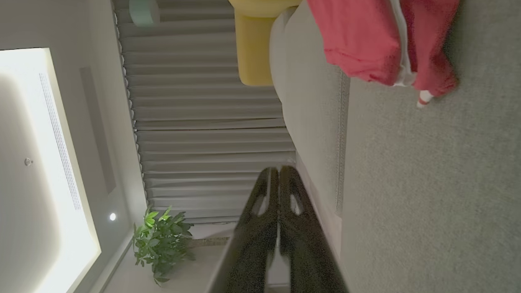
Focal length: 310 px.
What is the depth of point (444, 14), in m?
0.16
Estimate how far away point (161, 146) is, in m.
3.92
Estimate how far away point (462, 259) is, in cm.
16.5
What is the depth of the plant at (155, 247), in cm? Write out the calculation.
True span ≈ 72.8 cm
Opposite edges: (136, 264), (187, 222)
Apparent span = √((187 − 136)² + (264 − 222)²) = 66 px
Depth = focal length × true span / apparent span = 310 × 72.8 / 66 = 341.9 cm
